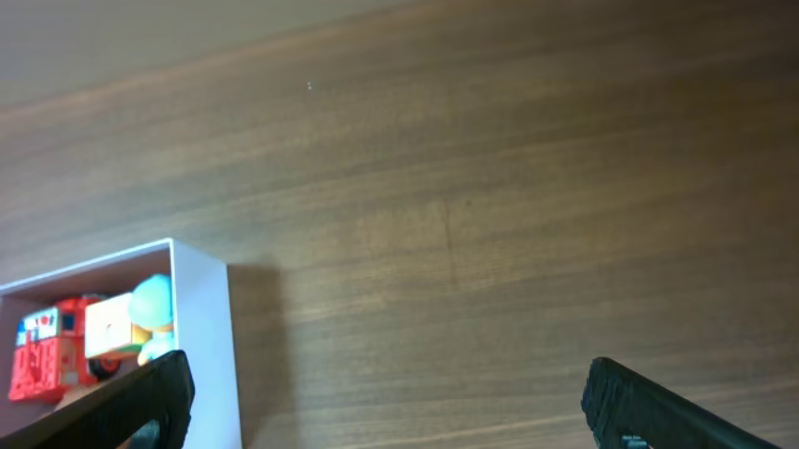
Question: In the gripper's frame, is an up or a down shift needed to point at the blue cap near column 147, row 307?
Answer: down

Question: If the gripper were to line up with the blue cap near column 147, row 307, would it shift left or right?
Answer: left

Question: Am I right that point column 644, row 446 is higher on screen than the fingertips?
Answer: no

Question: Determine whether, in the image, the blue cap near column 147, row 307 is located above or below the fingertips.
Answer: above

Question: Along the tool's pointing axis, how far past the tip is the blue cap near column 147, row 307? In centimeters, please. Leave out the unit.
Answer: 21.2

